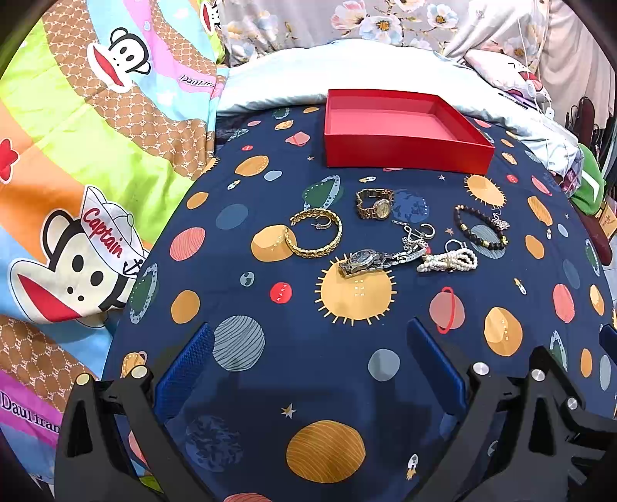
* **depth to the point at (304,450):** 0.12 meters
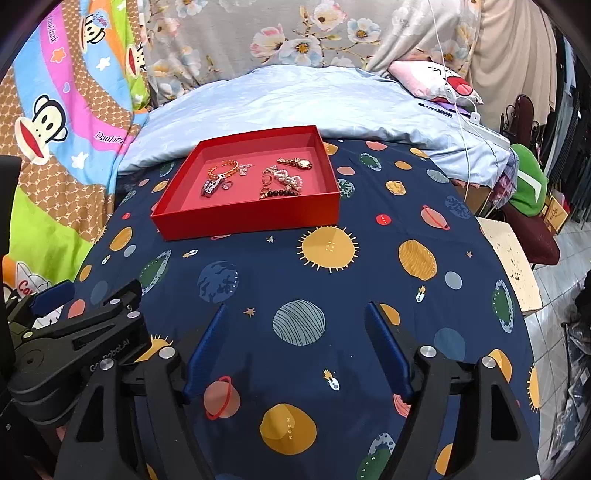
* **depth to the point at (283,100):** 0.61 meters
